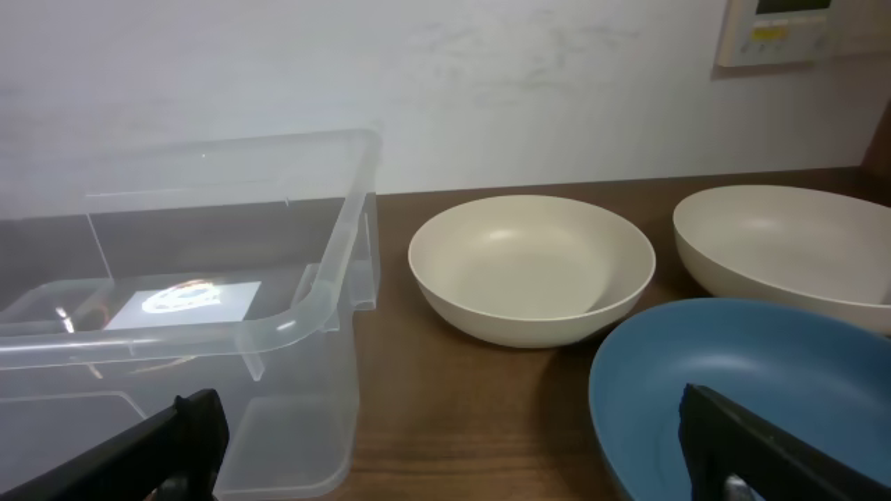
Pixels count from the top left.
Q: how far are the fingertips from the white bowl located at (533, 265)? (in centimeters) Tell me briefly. The white bowl located at (533, 265) is located 35.6cm from the end effector's fingertips.
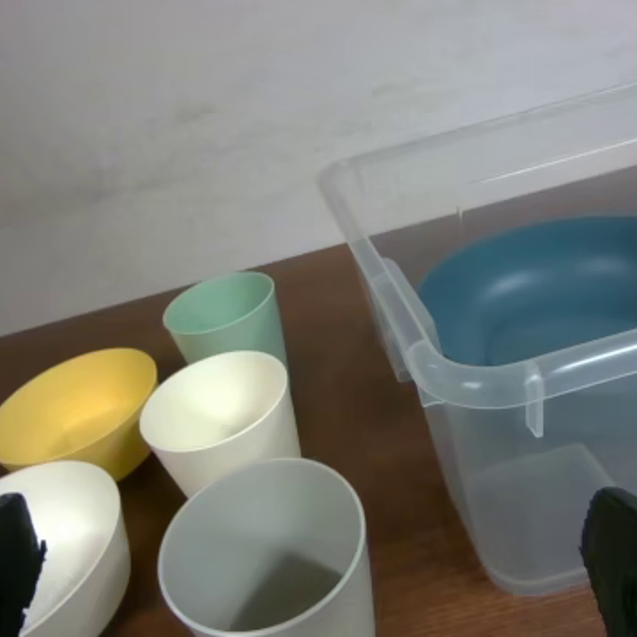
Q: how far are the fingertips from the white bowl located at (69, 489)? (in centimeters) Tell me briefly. The white bowl located at (69, 489) is located 27.8cm from the end effector's fingertips.
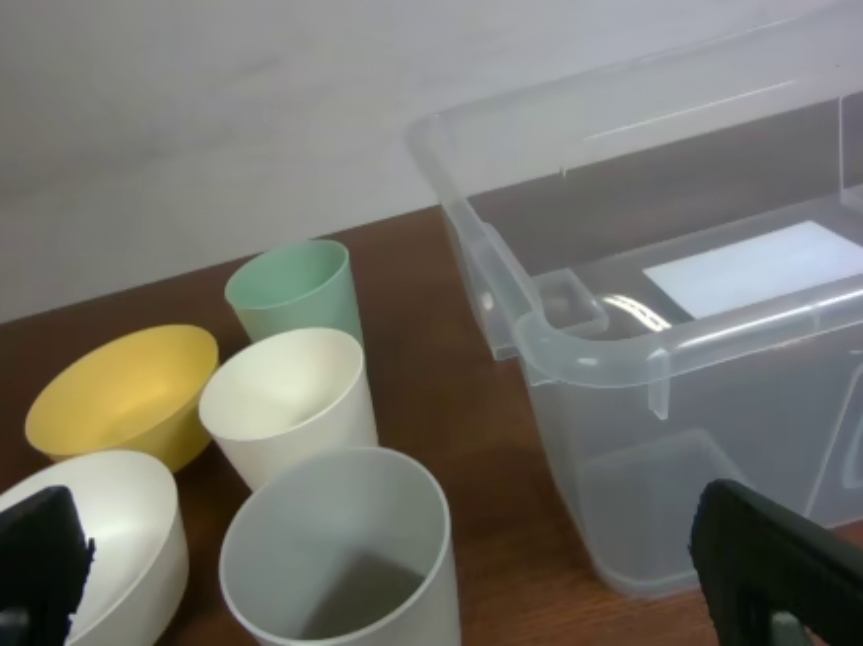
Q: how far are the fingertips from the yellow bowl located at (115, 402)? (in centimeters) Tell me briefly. The yellow bowl located at (115, 402) is located 38.6cm from the end effector's fingertips.
